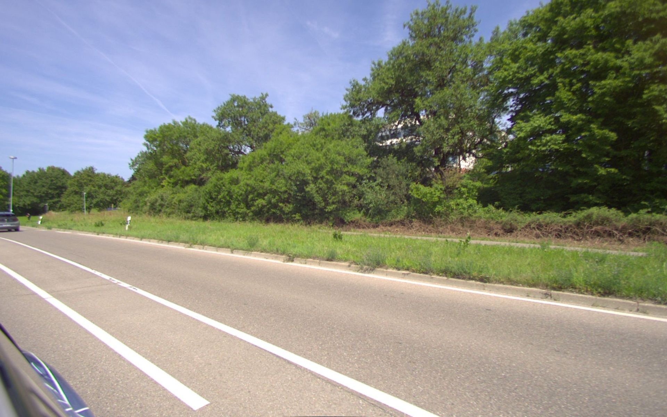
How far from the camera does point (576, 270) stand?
525cm

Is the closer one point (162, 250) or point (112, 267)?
point (112, 267)

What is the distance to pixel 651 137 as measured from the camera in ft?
40.7

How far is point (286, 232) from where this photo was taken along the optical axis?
47.5ft

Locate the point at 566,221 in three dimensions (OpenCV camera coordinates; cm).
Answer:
(772, 43, 1124)

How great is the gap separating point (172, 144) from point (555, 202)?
126 ft

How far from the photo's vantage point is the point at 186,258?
35.2ft

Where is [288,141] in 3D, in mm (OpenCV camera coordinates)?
(-2570, -4041, 22089)

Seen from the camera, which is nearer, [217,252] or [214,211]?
[217,252]

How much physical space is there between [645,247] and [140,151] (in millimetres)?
45345

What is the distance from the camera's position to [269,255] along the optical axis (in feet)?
33.4

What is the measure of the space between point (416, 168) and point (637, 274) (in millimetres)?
14570

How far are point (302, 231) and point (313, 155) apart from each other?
472 cm

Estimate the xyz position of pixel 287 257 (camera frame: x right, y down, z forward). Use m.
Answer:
(-1.13, 1.34, 9.55)

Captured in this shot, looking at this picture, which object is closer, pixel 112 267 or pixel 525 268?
pixel 525 268

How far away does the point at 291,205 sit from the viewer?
65.1 ft

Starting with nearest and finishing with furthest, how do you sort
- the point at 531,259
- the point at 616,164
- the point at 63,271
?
the point at 531,259, the point at 63,271, the point at 616,164

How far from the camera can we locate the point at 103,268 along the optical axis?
355 inches

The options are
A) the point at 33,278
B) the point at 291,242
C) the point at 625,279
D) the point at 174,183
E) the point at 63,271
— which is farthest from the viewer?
the point at 174,183

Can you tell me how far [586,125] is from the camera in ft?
36.0

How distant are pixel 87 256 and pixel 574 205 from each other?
1788 cm

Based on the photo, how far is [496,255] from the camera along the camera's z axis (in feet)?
23.8

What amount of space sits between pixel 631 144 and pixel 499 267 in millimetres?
9154
